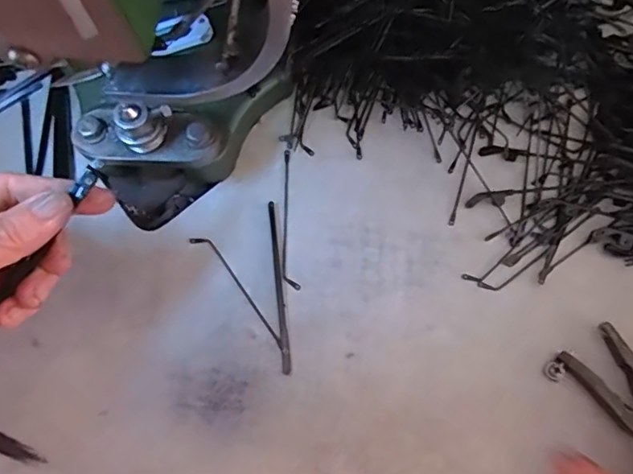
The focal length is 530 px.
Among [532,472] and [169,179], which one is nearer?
[532,472]

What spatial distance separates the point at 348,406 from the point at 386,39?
0.205 m

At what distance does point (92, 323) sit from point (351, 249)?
15.2 cm

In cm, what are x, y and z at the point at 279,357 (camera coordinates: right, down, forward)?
(-2.0, 6.6, 29.2)

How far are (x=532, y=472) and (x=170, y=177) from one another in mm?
260

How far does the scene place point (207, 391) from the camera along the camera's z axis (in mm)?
287

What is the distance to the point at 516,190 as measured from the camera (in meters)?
0.315

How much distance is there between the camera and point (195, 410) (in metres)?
0.285

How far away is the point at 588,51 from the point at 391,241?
0.185 m

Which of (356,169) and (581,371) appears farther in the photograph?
(356,169)

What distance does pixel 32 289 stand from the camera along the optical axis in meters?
0.239

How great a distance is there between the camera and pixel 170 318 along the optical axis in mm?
301

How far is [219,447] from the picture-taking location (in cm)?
27.9

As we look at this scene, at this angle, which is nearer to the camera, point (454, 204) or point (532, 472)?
point (532, 472)

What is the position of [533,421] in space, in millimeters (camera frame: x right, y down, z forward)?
(115, 98, 282)

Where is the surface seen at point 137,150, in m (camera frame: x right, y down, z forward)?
(-0.098, -0.048, 0.292)

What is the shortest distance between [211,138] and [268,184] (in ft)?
0.157

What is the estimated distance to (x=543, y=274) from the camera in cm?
30.2

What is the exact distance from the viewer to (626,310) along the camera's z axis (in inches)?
11.60

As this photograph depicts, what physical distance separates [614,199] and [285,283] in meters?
0.198

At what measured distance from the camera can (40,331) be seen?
297 mm
